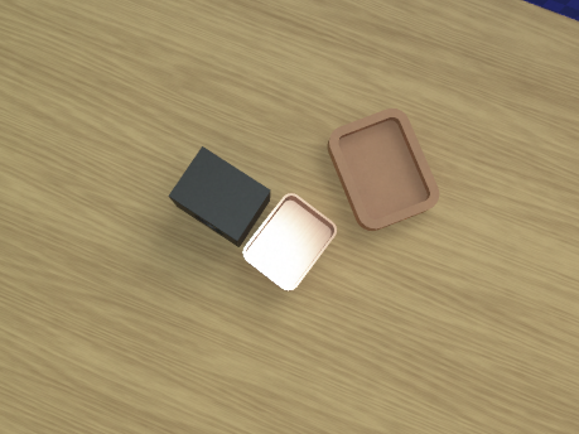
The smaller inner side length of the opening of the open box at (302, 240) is 4.7 centimeters.
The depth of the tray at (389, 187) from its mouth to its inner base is 1.0 centimeters.
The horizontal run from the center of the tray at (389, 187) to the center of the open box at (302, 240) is 9.7 centimeters.
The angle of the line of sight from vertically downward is 7°.
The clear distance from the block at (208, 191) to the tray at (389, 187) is 6.0 centimeters.
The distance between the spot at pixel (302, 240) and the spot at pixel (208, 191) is 9.6 centimeters.
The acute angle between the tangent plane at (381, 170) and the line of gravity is 90°.
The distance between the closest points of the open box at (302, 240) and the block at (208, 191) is 0.5 centimeters.
